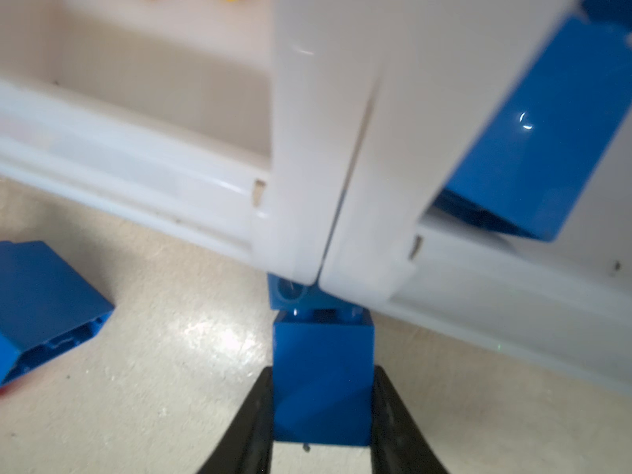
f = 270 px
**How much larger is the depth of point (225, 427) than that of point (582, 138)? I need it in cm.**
5.6

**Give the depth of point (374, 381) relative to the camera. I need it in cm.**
8.5

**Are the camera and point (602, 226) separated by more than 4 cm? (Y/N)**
Y

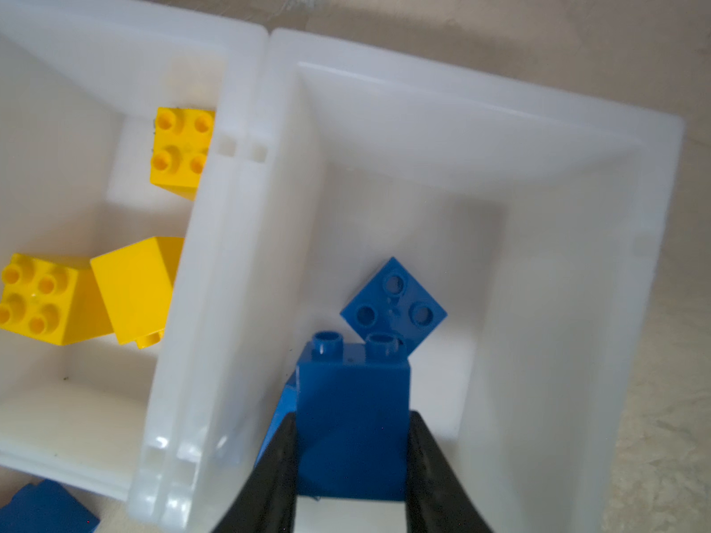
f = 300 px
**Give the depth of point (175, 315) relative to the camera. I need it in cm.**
8.9

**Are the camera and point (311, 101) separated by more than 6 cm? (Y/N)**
Y

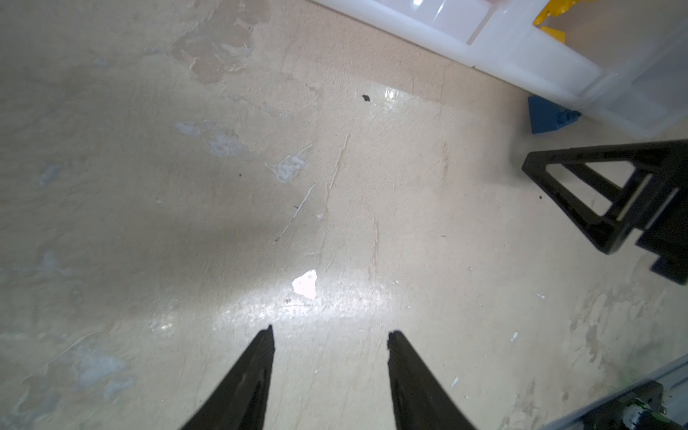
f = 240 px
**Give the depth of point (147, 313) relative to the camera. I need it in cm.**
12.4

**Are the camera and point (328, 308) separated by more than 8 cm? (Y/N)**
Y

